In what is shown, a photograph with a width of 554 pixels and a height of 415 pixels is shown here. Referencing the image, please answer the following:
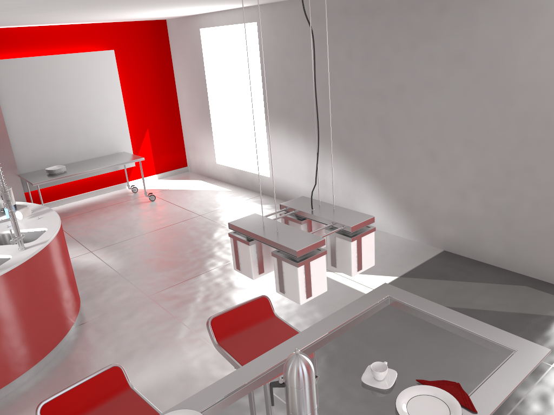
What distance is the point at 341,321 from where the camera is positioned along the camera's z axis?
7.09 ft

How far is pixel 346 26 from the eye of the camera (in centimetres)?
513

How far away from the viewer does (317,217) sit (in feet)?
4.61

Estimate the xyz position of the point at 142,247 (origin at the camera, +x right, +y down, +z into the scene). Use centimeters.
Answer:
(-159, 47, 564)

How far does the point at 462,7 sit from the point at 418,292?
2501mm

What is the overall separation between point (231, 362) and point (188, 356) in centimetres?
135

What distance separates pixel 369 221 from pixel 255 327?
1.46 metres

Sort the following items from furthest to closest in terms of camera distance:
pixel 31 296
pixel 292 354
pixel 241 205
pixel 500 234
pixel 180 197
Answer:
pixel 180 197, pixel 241 205, pixel 500 234, pixel 31 296, pixel 292 354

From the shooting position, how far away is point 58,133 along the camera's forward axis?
692 centimetres

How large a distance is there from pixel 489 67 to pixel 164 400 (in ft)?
12.1

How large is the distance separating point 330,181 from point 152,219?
8.12 feet

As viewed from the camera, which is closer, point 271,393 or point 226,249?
point 271,393

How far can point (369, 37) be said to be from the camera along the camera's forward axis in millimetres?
4943

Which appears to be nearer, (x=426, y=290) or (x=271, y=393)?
(x=271, y=393)

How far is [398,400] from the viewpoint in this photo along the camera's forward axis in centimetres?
166

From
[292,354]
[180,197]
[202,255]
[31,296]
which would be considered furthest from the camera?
[180,197]

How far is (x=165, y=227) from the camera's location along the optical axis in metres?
6.21

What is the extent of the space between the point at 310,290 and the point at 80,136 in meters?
6.73

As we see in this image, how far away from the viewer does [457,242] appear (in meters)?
4.81

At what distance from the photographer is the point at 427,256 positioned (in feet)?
15.9

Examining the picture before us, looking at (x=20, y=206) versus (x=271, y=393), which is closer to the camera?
(x=271, y=393)

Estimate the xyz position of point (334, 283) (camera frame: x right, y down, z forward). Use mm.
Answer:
(534, 716, 4486)

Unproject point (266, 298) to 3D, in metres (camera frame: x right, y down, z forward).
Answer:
(-0.06, 0.52, 2.72)
